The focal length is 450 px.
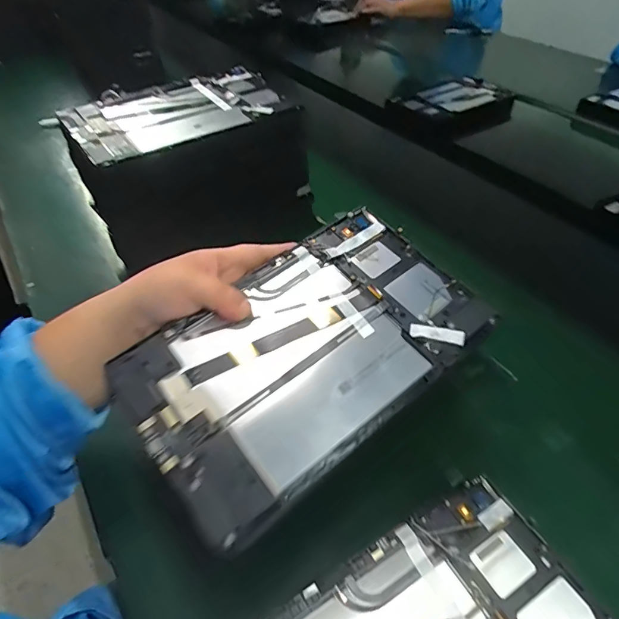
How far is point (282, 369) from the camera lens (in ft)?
0.994

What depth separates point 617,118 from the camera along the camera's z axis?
0.970 metres

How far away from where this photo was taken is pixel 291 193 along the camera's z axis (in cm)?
60.5

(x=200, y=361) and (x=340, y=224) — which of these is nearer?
(x=200, y=361)

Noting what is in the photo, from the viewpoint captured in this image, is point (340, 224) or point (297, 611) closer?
point (297, 611)

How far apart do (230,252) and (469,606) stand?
0.281 metres

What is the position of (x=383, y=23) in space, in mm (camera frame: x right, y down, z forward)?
(252, -979, 1551)

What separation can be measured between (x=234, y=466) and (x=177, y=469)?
0.033 meters

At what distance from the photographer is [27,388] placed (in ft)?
0.959

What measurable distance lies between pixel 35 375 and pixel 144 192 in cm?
25.7

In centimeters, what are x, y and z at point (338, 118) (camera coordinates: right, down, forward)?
(7.9, -50.9, 120.9)

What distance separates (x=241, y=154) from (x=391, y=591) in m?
0.437

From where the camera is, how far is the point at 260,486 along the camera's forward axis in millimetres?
256

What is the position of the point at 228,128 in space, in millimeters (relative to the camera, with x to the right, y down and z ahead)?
(-86, -192, 481)

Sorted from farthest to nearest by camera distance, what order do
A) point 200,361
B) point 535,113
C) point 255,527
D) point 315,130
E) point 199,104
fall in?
point 315,130 > point 535,113 > point 199,104 > point 200,361 > point 255,527

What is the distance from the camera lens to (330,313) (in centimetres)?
32.9

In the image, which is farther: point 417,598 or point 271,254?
point 271,254

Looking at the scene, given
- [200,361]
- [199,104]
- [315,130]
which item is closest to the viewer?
[200,361]

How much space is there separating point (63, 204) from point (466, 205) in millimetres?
1030

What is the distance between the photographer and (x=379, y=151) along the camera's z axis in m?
1.299

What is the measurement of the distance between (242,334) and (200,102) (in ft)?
1.153

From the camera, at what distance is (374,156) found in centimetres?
131.4

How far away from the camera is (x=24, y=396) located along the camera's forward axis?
0.958 ft
